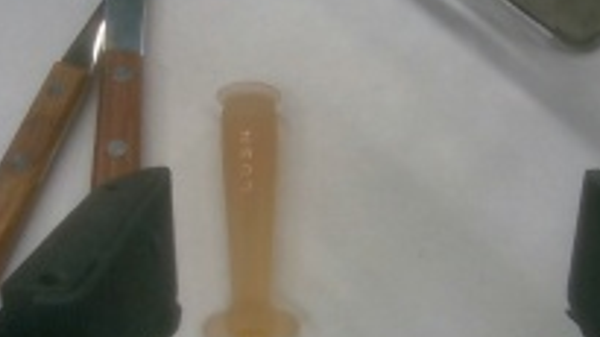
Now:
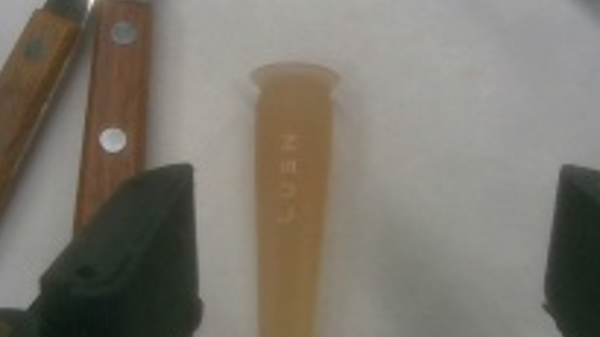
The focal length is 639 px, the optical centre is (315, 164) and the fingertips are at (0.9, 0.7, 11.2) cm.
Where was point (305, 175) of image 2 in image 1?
[259, 161]
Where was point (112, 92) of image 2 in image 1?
[114, 115]
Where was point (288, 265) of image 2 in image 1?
[249, 222]
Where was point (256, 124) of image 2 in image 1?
[221, 132]
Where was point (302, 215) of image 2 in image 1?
[259, 187]
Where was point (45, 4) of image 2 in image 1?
[62, 58]
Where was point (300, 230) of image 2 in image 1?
[258, 196]
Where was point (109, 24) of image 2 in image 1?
[111, 68]
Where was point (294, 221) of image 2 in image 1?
[253, 190]
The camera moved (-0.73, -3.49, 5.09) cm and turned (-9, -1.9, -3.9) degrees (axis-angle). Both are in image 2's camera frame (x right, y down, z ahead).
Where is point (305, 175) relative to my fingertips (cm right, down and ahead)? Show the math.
Same point in image 1: (259, 161)
Lens distortion: small
With the camera's turn undone = (259, 161) rotated by (9, 1.9, 3.9) degrees = (283, 57)
Disparity in y = 57 - 175 = -118 px
Pixels from centre = 57 - 164 = -107 px
Depth = (focal length * move down - pixels from centre * move ahead) / disparity = (639 * (-3.49) - (-107) * 5.09) / (-118) = (-2230.11 - (-544.63)) / (-118) = -1685.48 / (-118) = 14.3 cm
Right of the camera = (x - centre x) * depth / focal length = (305 - 315) * 14.3 / 639 = -0.2 cm
Down from the camera = (y - centre y) * depth / focal length = (175 - 164) * 14.3 / 639 = 0.2 cm
From the fingertips = (right, down, depth) - fingertips = (-0.2, 0.2, 14.3) - (0.9, 0.7, 11.2) = (-1.1, -0.5, 3.1) cm
Would the fingertips close on that exact spot? no
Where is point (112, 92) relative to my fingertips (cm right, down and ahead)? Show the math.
Same point in image 1: (114, 115)
Lens distortion: small
With the camera's turn undone = (114, 115) rotated by (9, 1.9, 3.9) degrees = (139, 0)
Disparity in y = 0 - 92 = -92 px
Pixels from centre = 0 - 164 = -164 px
Depth = (focal length * move down - pixels from centre * move ahead) / disparity = (639 * (-3.49) - (-164) * 5.09) / (-92) = (-2230.11 - (-834.76)) / (-92) = -1395.35 / (-92) = 15.2 cm
Right of the camera = (x - centre x) * depth / focal length = (112 - 315) * 15.2 / 639 = -4.8 cm
Down from the camera = (y - centre y) * depth / focal length = (92 - 164) * 15.2 / 639 = -1.7 cm
From the fingertips = (right, down, depth) - fingertips = (-4.8, -1.7, 15.2) - (0.9, 0.7, 11.2) = (-5.7, -2.4, 4.0) cm
Would the fingertips close on that exact spot? no
